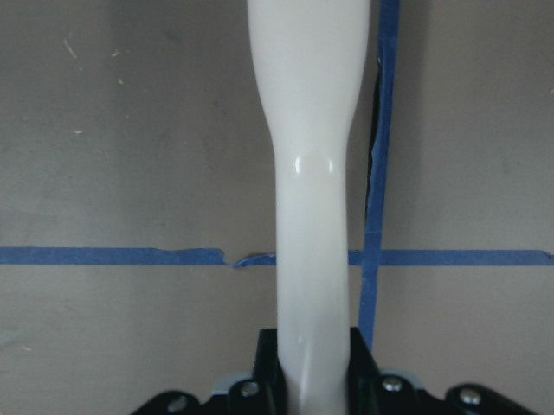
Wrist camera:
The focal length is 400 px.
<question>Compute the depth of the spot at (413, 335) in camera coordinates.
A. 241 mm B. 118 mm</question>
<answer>A</answer>
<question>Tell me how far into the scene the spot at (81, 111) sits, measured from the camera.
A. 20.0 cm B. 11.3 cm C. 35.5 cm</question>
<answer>A</answer>
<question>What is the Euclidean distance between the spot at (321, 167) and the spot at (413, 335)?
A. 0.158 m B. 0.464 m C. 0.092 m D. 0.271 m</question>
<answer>A</answer>
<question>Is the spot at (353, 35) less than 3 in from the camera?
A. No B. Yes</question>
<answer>A</answer>
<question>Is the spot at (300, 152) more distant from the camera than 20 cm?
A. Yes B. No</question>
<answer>B</answer>
